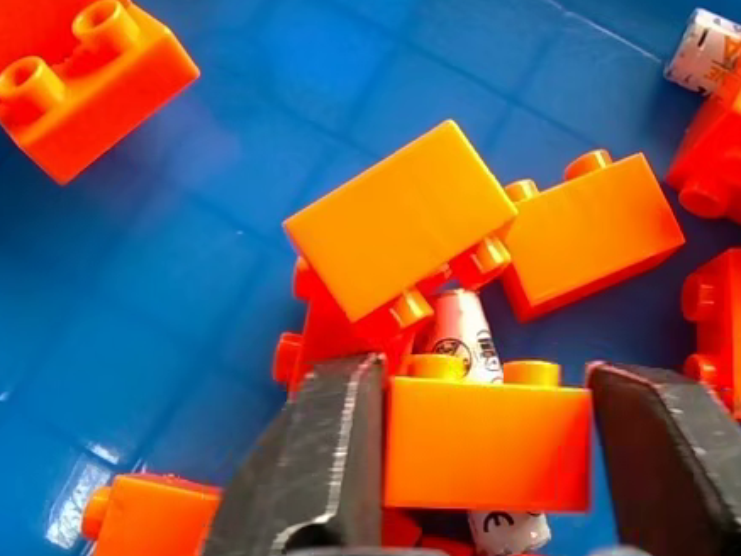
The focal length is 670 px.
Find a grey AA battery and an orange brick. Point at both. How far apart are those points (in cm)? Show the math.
Grey AA battery: pixel (458, 331), depth: about 12.0 cm
Orange brick: pixel (470, 444), depth: about 9.7 cm
Offset across the image: about 1.7 cm
Depth offset = 12.0 - 9.7 = 2.3 cm
Straight-line distance = sqrt(offset across the image^2 + depth offset^2) = sqrt(1.7^2 + 2.3^2) = 2.9 cm
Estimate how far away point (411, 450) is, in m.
0.096
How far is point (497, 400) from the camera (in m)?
0.097
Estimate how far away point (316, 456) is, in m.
0.070
